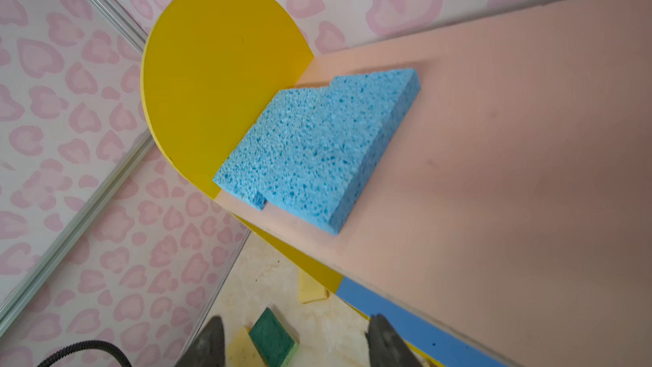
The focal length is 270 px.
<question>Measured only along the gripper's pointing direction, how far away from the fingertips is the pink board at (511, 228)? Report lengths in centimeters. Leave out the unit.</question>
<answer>3.1</answer>
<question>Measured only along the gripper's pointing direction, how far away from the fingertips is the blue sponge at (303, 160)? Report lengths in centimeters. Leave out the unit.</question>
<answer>12.1</answer>
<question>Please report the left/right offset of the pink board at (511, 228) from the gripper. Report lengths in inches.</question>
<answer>right: 3.7</answer>
